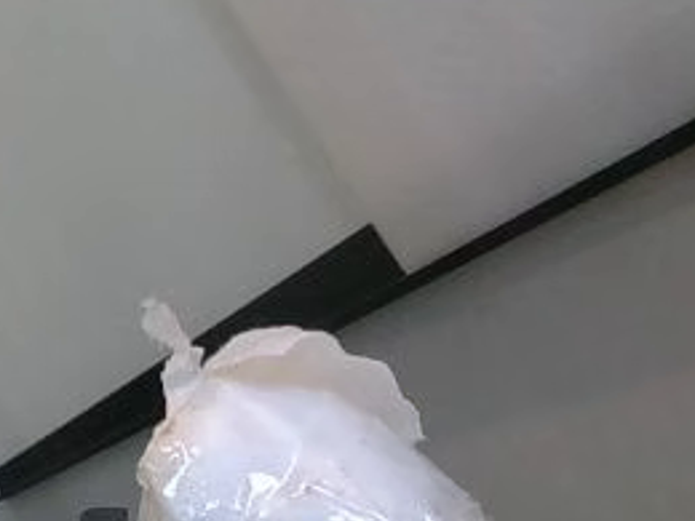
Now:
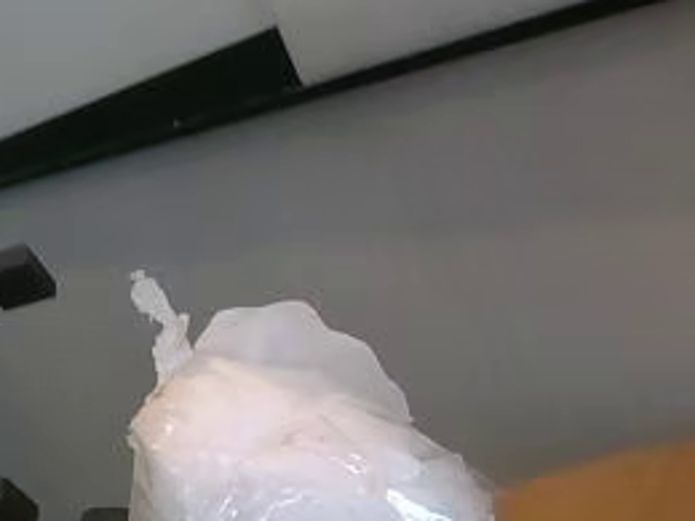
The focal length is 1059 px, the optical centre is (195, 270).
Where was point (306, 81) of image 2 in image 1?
[409, 270]
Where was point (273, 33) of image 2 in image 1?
[369, 230]
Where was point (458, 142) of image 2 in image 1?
[576, 303]
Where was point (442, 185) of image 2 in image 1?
[569, 351]
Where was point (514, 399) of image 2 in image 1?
out of view
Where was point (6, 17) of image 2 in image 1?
[113, 267]
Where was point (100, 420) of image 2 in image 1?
out of view
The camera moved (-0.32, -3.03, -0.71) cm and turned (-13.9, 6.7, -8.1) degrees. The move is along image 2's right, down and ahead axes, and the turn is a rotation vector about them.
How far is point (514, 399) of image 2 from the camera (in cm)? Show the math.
Match in image 1: out of view, so can't triangulate
Estimated depth ≈ 76.0 cm
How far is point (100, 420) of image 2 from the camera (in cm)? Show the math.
Match in image 1: out of view, so can't triangulate
Estimated depth ≈ 149.2 cm
